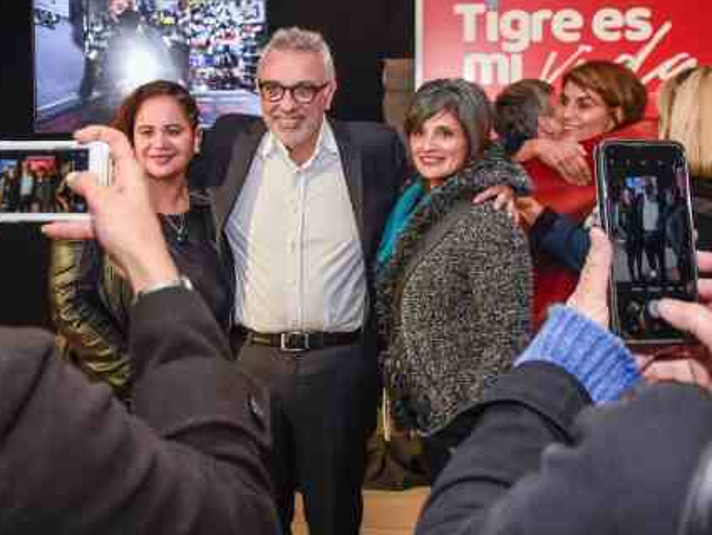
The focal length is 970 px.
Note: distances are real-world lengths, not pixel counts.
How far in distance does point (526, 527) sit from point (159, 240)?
52cm

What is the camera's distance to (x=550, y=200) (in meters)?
3.58

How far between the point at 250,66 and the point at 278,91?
2073 millimetres

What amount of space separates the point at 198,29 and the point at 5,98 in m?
1.14

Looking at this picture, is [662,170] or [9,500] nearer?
[9,500]

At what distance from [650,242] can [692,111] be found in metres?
1.20

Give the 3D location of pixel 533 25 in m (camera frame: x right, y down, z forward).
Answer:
(0.81, -1.10, 4.44)

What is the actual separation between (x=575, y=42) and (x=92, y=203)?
377 cm

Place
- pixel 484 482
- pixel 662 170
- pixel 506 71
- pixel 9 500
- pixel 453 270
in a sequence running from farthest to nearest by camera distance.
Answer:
pixel 506 71
pixel 453 270
pixel 662 170
pixel 484 482
pixel 9 500

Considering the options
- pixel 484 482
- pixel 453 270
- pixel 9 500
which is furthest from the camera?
pixel 453 270

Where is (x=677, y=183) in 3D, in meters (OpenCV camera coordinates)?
(0.51, -0.13, 1.55)

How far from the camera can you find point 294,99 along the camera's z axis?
3047 mm

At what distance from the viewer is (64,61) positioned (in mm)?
5059

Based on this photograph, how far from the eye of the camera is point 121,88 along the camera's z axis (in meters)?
5.06

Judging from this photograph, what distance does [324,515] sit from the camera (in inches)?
113

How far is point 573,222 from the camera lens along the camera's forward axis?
3201 millimetres

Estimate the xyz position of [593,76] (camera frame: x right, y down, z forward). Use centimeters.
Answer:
(86, -69, 353)

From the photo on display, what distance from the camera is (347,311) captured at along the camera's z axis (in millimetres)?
3011

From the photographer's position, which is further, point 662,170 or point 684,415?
point 662,170

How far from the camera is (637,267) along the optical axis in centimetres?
144

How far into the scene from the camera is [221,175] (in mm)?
3099

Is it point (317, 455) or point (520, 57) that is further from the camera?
point (520, 57)

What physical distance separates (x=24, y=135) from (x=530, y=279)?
3533 mm
